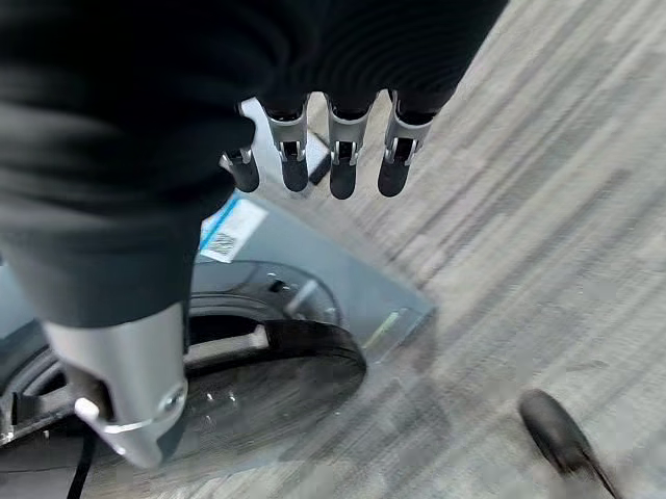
Does the camera see pixel (654, 50) from a shorter distance than pixel (74, 357)? Return a boolean.

false

I'm trying to figure out if pixel (558, 235) or pixel (368, 25) is closer to the camera. Which?

Pixel (368, 25) is the nearer one.

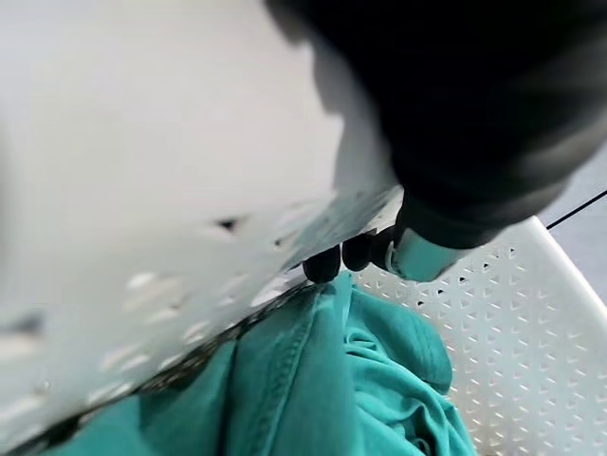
Does the camera see pixel (404, 232) from a shorter distance than pixel (321, 198)? Return a boolean.

false

I'm trying to figure out if pixel (281, 441) or pixel (295, 96) is closer to the camera. Which?

Pixel (295, 96) is the nearer one.

